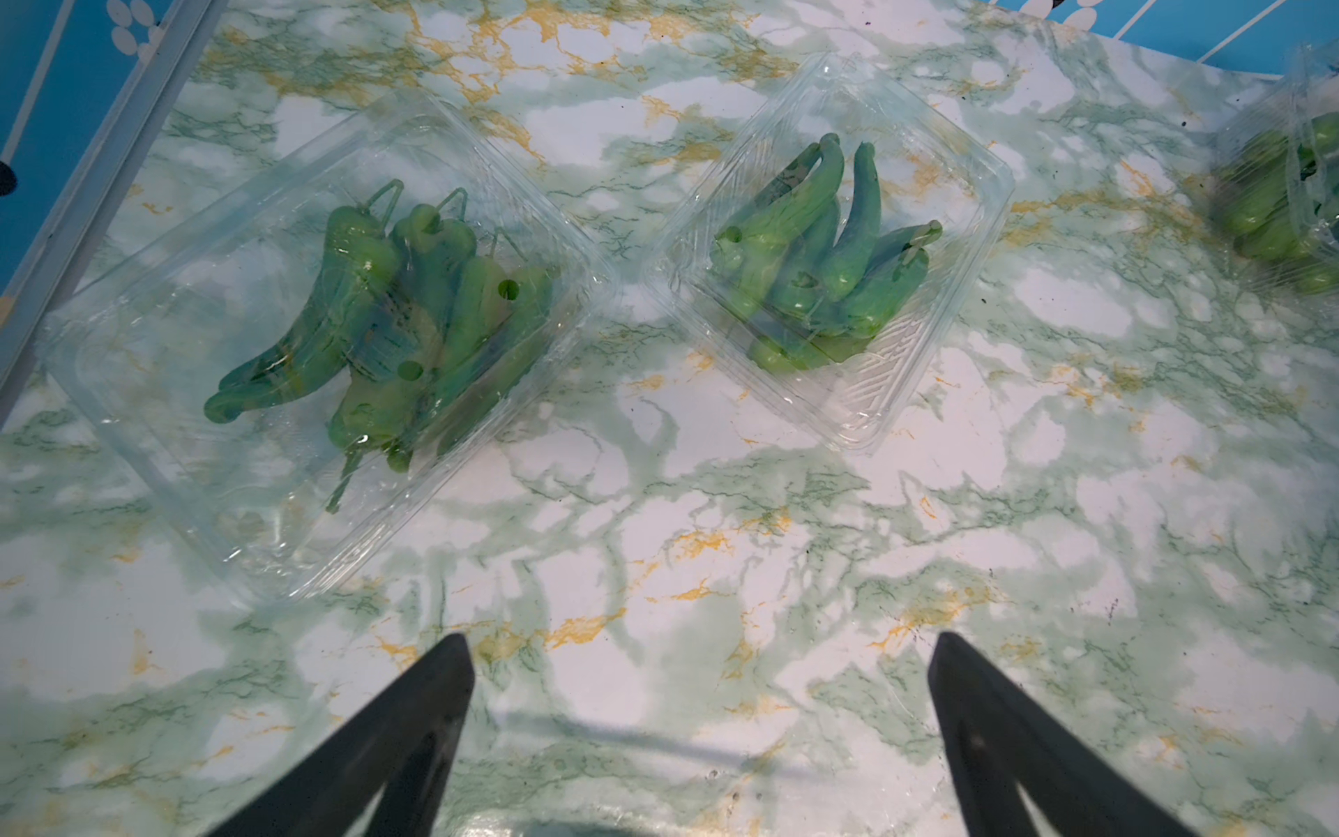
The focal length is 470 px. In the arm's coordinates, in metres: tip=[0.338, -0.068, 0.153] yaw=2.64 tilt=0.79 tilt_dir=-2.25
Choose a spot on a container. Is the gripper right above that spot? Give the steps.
Container: at (197, 303)
Where the gripper would land: (641, 597)
Error right in the image ≈ -0.224 m
Error up in the image ≈ 0.130 m
Image right, in the arm's axes = (cos(yaw), sin(yaw)) = (cos(2.64), sin(2.64)) = (-0.877, 0.481)
Image up, in the arm's axes = (-sin(yaw), cos(yaw)) = (-0.481, -0.877)
Move = error right × image right + error up × image up = -0.224 × (-0.877, 0.481) + 0.130 × (-0.481, -0.877) = (0.134, -0.222) m
Goal = tip + move = (0.338, -0.068) + (0.134, -0.222) = (0.472, -0.290) m
Distance to move = √(0.134² + (-0.222)²) = 0.259 m
Lined up (within 0.02 m)? 0.259 ≥ 0.02, so no
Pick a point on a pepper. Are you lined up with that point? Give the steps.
Pepper: at (839, 274)
Where the gripper would land: (641, 597)
Error right in the image ≈ 0.089 m
Error up in the image ≈ 0.142 m
Image right, in the arm's axes = (cos(yaw), sin(yaw)) = (cos(2.64), sin(2.64)) = (-0.877, 0.481)
Image up, in the arm's axes = (-sin(yaw), cos(yaw)) = (-0.481, -0.877)
Move = error right × image right + error up × image up = 0.089 × (-0.877, 0.481) + 0.142 × (-0.481, -0.877) = (-0.146, -0.082) m
Goal = tip + move = (0.338, -0.068) + (-0.146, -0.082) = (0.192, -0.150) m
Distance to move = √((-0.146)² + (-0.082)²) = 0.167 m
Lined up (within 0.02 m)? 0.167 ≥ 0.02, so no
